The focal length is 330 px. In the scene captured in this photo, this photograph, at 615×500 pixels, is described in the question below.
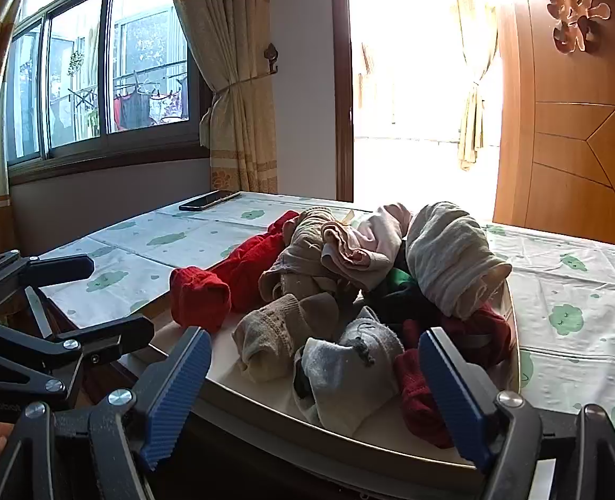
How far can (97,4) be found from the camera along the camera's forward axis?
1.120 metres

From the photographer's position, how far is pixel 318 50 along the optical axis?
111.5 cm

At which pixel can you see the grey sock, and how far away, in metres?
(352, 357), 0.176 metres

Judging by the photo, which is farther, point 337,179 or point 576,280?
point 337,179

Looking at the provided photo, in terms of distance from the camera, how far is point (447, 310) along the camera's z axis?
8.09 inches

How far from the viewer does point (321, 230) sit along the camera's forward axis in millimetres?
283

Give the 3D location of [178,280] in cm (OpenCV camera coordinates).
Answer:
(-10.8, 2.6, 25.9)

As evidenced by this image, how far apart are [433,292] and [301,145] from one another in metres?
1.152

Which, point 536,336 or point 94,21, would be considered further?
point 94,21

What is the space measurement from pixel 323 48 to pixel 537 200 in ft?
3.309

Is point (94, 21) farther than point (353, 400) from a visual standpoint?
Yes

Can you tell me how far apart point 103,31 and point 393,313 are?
1892 millimetres

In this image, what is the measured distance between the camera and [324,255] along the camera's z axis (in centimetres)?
26.7

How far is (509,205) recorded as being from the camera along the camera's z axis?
118.8 centimetres

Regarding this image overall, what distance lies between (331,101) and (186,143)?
0.615 metres

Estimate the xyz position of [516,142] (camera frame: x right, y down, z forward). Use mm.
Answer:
(842, -432, 1071)

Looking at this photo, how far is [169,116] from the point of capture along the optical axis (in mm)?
1355

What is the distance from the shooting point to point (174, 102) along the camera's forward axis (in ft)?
4.355
